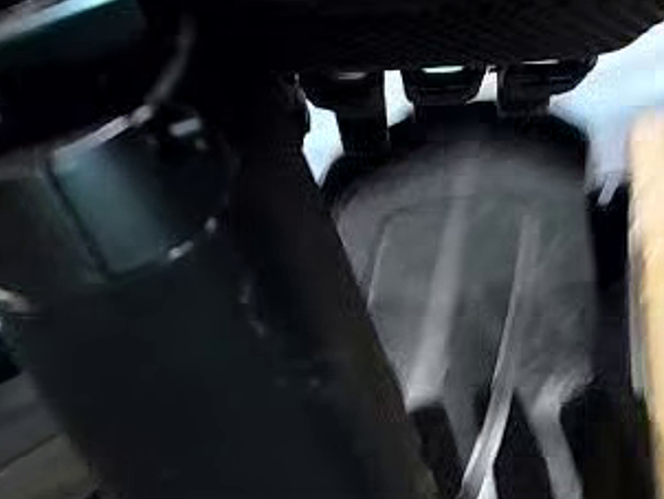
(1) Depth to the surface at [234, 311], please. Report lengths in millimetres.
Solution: Approx. 62 mm.
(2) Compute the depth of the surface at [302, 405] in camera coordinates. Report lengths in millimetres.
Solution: Approx. 68 mm.
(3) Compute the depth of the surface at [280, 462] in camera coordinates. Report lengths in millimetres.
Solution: Approx. 70 mm.
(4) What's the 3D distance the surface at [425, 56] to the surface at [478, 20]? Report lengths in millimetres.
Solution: Approx. 7 mm.
